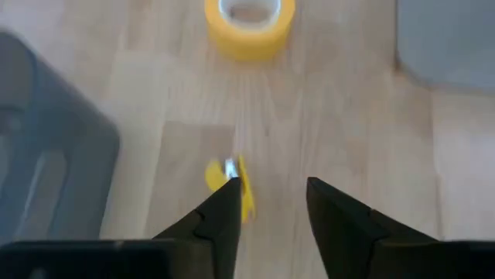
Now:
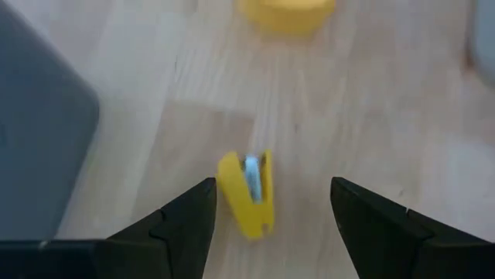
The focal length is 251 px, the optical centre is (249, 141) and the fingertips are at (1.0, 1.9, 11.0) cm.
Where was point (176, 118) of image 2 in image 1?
[174, 135]
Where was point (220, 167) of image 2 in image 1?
[207, 171]
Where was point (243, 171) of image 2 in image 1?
[224, 174]
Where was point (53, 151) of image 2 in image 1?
[91, 171]
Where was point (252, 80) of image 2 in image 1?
[229, 100]
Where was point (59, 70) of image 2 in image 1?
[90, 111]
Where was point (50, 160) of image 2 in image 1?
[90, 177]
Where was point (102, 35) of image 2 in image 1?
[112, 76]
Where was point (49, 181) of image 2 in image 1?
[90, 194]
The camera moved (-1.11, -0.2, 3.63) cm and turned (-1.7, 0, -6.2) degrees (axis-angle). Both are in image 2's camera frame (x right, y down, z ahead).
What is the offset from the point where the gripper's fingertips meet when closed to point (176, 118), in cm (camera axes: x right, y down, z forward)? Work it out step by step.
Match in image 1: (174, 135)
Lens distortion: small
Without the rotation = (174, 135) rotated by (1.7, 0, 6.2) degrees = (175, 119)
Parallax in x = 175 − 176 = -1 px, too small to triangulate
Depth by eye ≈ 12.4 cm
Right of the camera = (x − centre x) × depth ÷ focal length = (176 − 249) × 12.4 ÷ 251 = -3.6 cm
Down from the camera = (y − centre y) × depth ÷ focal length = (118 − 141) × 12.4 ÷ 251 = -1.1 cm
From the fingertips = (right, down, depth) − fingertips = (-3.6, -1.1, 12.4) − (1.0, 1.9, 11.0) = (-4.6, -3.0, 1.4) cm
Would closing now pinch that exact spot? no
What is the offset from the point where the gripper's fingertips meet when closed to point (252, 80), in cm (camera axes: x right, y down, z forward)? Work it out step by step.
Match in image 1: (229, 100)
Lens distortion: small
Without the rotation = (229, 100) rotated by (1.7, 0, 6.2) degrees = (234, 90)
Parallax in x = 234 − 252 = -18 px
Pixels from centre = 234 − 249 = -15 px
Depth = (focal length × move right − pixels from centre × move ahead) ÷ parallax = (251 × (-1.11) − (-15) × 3.63) ÷ (-18) = (-278.61 − (-54.45)) ÷ (-18) = -224.16 ÷ (-18) = 12.5 cm
Right of the camera = (x − centre x) × depth ÷ focal length = (252 − 249) × 12.5 ÷ 251 = 0.1 cm
Down from the camera = (y − centre y) × depth ÷ focal length = (80 − 141) × 12.5 ÷ 251 = -3.0 cm
From the fingertips = (right, down, depth) − fingertips = (0.1, -3.0, 12.5) − (1.0, 1.9, 11.0) = (-0.9, -4.9, 1.5) cm
Would closing now pinch that exact spot? no
